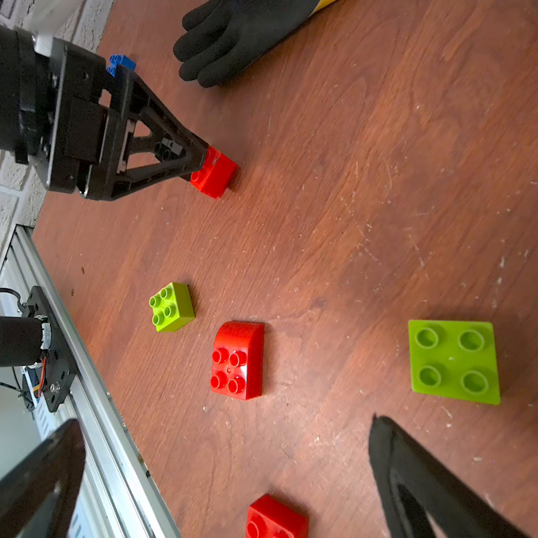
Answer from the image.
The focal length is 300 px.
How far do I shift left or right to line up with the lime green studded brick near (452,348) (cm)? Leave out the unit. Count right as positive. +9.8
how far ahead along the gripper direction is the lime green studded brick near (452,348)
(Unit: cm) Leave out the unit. 4.2
